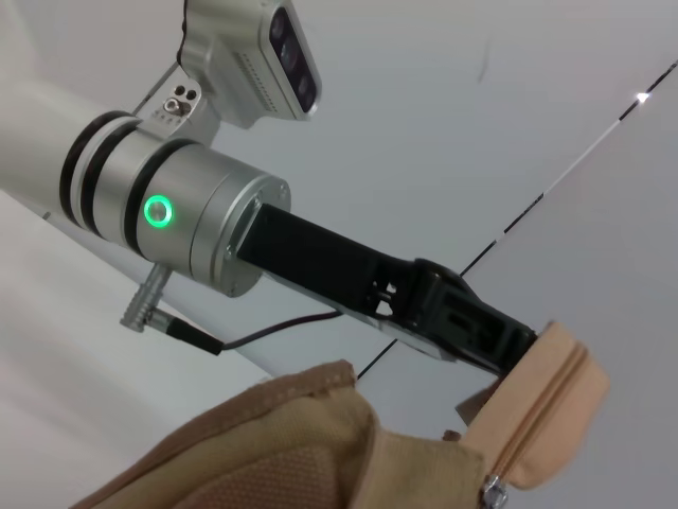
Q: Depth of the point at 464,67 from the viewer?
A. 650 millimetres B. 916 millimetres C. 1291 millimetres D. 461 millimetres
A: A.
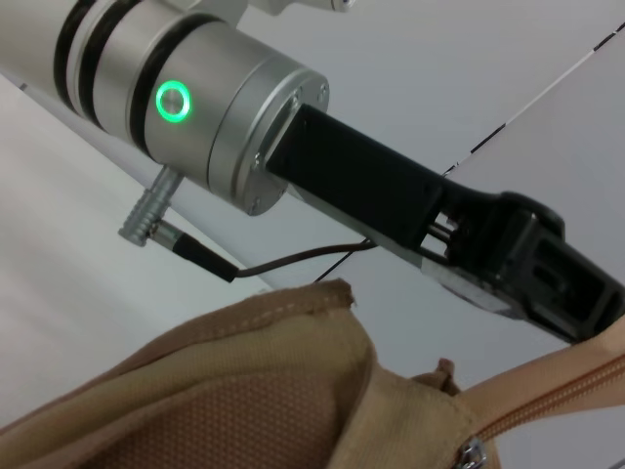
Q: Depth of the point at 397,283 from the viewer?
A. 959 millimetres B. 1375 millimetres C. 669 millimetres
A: C.
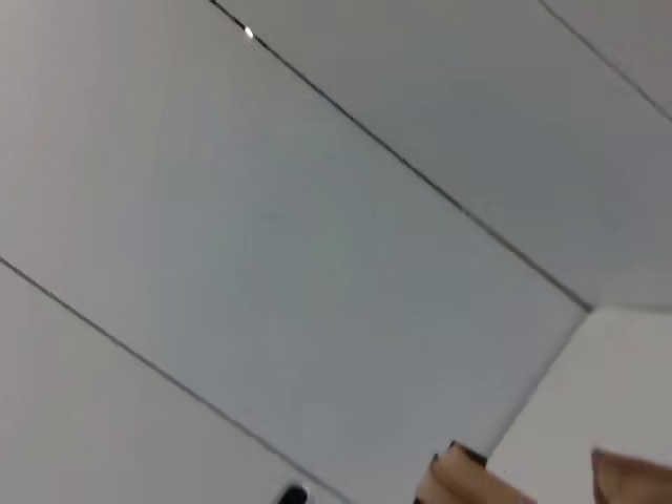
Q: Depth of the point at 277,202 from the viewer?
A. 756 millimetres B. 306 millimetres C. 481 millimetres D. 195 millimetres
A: A.
